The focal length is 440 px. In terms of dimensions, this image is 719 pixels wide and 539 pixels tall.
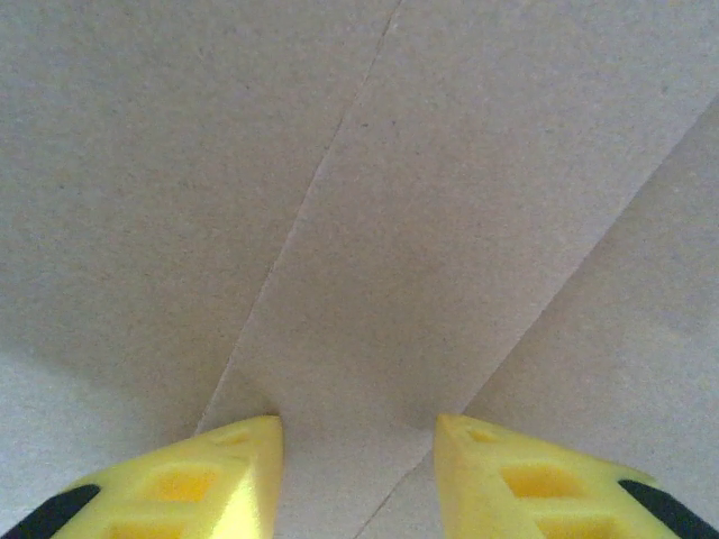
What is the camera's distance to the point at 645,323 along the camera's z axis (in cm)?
9.5

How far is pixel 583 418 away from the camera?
104 mm

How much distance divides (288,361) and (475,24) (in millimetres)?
65

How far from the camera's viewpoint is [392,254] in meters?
0.079

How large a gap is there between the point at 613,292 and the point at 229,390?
0.080 meters

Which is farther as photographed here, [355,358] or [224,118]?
[355,358]

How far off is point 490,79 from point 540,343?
0.056 metres

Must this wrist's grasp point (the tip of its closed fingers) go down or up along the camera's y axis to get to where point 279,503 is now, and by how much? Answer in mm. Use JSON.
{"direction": "down", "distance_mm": 19}

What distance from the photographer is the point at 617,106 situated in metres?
0.071

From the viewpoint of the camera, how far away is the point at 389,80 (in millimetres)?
66

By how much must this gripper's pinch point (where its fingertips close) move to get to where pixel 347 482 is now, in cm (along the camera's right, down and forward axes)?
(-0.2, 1.3, 0.8)

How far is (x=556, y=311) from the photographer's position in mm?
91

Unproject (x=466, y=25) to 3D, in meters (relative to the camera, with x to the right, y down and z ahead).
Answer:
(0.017, -0.036, 0.064)

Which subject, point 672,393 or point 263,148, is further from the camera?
point 672,393

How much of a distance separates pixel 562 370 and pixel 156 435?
0.087 m

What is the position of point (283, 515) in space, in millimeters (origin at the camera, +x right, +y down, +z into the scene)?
(-16, 58, 103)

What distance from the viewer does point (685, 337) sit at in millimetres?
97

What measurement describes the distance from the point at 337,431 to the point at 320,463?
10 mm

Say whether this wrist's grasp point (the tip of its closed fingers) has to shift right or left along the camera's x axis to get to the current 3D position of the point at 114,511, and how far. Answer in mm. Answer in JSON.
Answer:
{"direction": "left", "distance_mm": 32}

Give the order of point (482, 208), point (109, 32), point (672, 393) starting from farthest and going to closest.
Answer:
point (672, 393) > point (482, 208) > point (109, 32)

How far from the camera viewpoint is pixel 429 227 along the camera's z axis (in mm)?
77

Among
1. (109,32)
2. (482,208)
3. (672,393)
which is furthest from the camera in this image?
(672,393)

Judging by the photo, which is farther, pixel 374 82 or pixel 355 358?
pixel 355 358

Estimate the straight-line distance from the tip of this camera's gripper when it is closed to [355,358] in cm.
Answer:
1.9

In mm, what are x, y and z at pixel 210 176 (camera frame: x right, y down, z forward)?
(-21, -14, 66)

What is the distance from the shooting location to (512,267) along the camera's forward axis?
0.082m

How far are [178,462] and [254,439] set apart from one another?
0.042 ft
